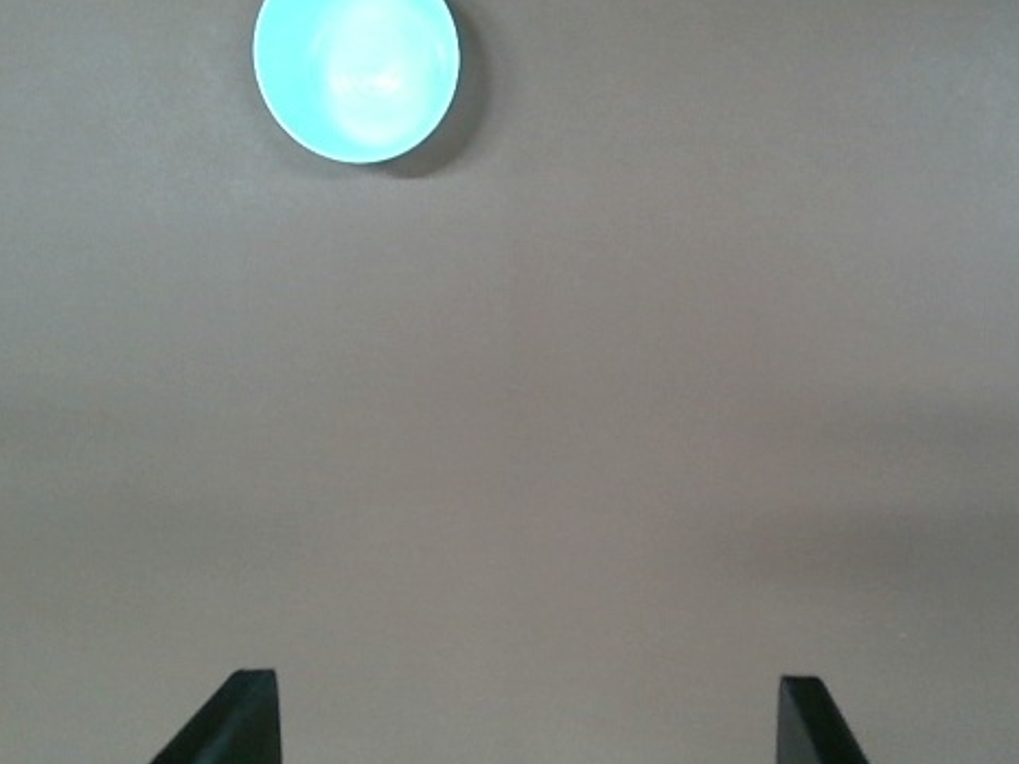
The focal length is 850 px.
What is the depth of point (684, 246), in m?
0.542
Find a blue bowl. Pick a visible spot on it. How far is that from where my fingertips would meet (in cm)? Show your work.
Where the fingertips would meet: at (537, 694), depth ≈ 16.4 cm
Blue bowl: at (358, 51), depth ≈ 52.3 cm
Ahead = object depth - fingertip depth = 52.3 - 16.4 = 35.9 cm
Right of the fingertips ≈ -13.5 cm
Down from the fingertips ≈ -26.8 cm
Distance = sqrt(ahead^2 + right^2 + down^2) = sqrt(35.9^2 + (-13.5)^2 + (-26.8)^2) = 46.8 cm
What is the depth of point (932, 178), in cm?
53.0
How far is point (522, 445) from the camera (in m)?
0.567
